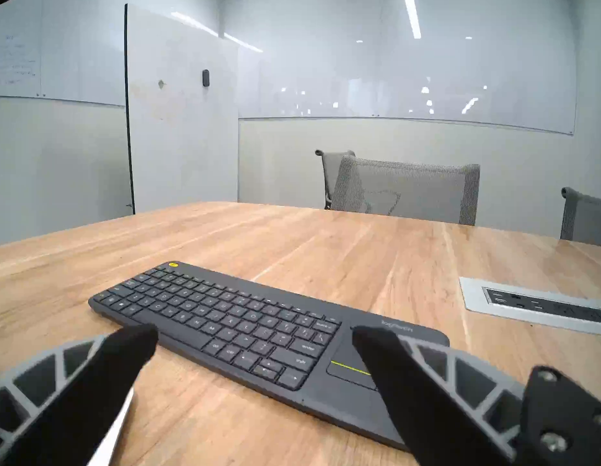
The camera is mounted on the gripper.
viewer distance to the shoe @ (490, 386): Not visible
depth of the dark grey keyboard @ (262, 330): 0.3 meters
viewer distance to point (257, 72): 2.8 meters
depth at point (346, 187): 1.1 meters
